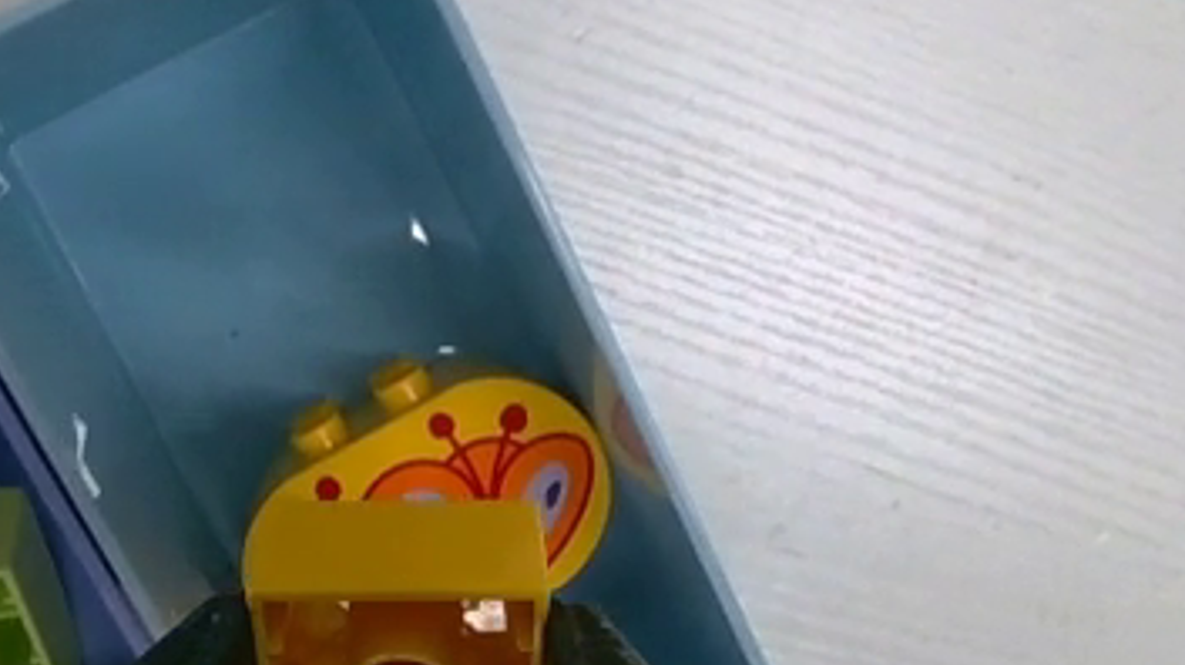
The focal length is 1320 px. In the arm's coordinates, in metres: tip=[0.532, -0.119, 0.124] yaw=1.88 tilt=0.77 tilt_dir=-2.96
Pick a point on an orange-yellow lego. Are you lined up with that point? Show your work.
Orange-yellow lego: pixel (414, 549)
Where the gripper would land if lowered straight down: (397, 628)
Error right in the image ≈ 0.001 m
Error up in the image ≈ 0.010 m
Image right, in the arm's axes = (cos(yaw), sin(yaw)) = (cos(1.88), sin(1.88)) = (-0.304, 0.953)
Image up, in the arm's axes = (-sin(yaw), cos(yaw)) = (-0.953, -0.304)
Move = error right · image right + error up · image up = 0.001 · (-0.304, 0.953) + 0.010 · (-0.953, -0.304) = (-0.010, -0.002) m
Goal = tip + move = (0.532, -0.119) + (-0.010, -0.002) = (0.522, -0.121) m
Length of the move = √((-0.010)² + (-0.002)²) = 0.010 m
Lined up (within 0.02 m)? 0.010 < 0.02, so yes
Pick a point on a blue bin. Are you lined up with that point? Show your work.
Blue bin: pixel (219, 179)
Where the gripper would land if lowered straight down: (397, 628)
Error right in the image ≈ -0.024 m
Error up in the image ≈ 0.059 m
Image right, in the arm's axes = (cos(yaw), sin(yaw)) = (cos(1.88), sin(1.88)) = (-0.304, 0.953)
Image up, in the arm's axes = (-sin(yaw), cos(yaw)) = (-0.953, -0.304)
Move = error right · image right + error up · image up = -0.024 · (-0.304, 0.953) + 0.059 · (-0.953, -0.304) = (-0.049, -0.041) m
Goal = tip + move = (0.532, -0.119) + (-0.049, -0.041) = (0.483, -0.160) m
Length of the move = √((-0.049)² + (-0.041)²) = 0.064 m
Lined up (within 0.02 m)? 0.064 ≥ 0.02, so no
